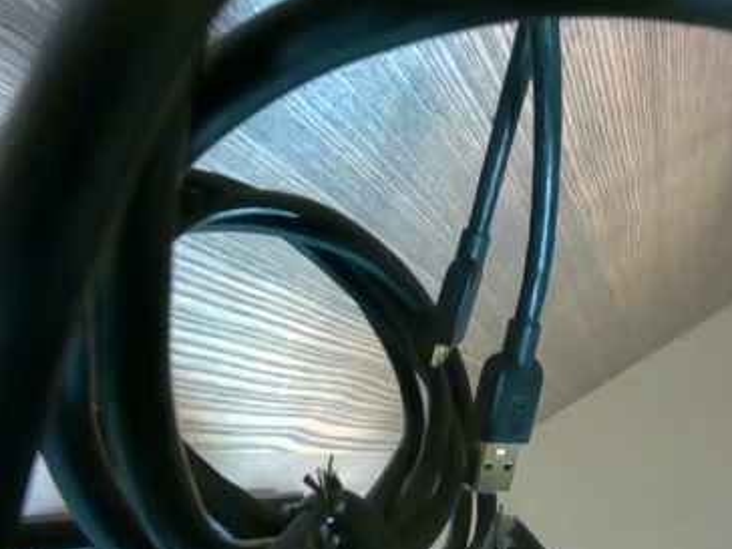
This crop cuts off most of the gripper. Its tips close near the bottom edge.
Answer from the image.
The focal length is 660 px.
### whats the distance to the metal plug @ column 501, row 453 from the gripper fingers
6.7 cm.

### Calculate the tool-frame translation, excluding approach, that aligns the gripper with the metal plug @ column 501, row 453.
Right: 2.1 cm / down: 2.8 cm.

